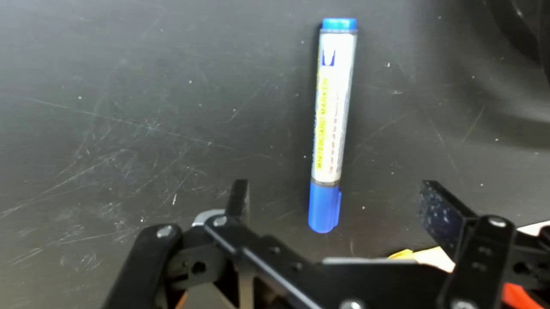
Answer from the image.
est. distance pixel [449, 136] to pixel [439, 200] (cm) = 7.1
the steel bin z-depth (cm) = Not in this picture.
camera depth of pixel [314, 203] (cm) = 19.8
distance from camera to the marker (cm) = 17.0
